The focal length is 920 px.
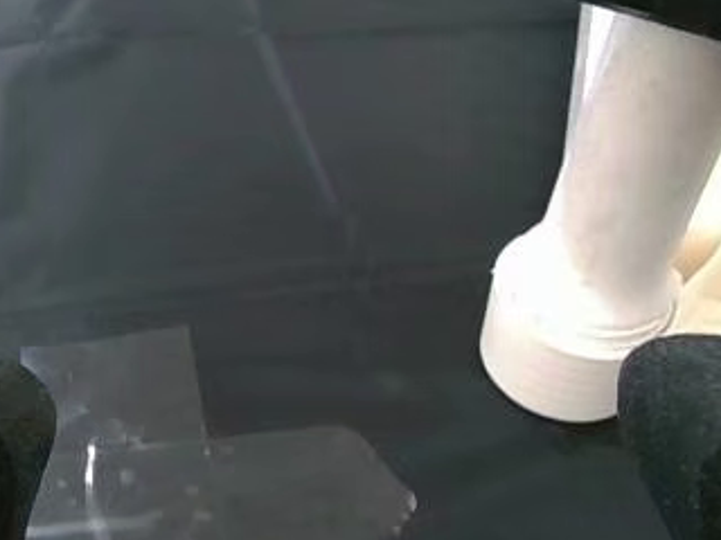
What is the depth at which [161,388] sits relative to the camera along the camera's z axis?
30.7 centimetres

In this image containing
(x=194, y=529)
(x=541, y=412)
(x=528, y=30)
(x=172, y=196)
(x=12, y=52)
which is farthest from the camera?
(x=528, y=30)

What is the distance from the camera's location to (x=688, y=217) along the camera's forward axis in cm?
27.0

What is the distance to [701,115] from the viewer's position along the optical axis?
0.784 feet

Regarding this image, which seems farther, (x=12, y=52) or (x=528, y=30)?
(x=528, y=30)

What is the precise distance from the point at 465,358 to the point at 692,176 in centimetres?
10.7

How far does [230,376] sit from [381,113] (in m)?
0.19

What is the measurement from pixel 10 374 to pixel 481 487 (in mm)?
217

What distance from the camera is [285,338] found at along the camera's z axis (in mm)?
329

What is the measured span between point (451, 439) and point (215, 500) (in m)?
0.08

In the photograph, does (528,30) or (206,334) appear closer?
(206,334)

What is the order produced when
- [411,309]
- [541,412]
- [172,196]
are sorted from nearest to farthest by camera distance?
[541,412] < [411,309] < [172,196]

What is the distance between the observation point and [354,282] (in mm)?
355

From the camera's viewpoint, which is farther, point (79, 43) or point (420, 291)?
point (79, 43)

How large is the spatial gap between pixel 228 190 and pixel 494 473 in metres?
0.17

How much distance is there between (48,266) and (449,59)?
0.25m

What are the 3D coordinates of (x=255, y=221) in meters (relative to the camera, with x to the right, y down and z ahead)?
(-0.043, -0.020, 0.379)

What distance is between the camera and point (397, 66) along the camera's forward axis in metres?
0.49

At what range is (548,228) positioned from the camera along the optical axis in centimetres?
28.5

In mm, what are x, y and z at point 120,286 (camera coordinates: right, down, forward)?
(-91, 6, 343)

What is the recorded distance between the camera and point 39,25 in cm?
49.2

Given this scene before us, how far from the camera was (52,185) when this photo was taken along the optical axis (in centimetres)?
38.6

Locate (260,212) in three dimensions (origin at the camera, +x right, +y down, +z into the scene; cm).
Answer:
(-4.2, -2.4, 38.3)
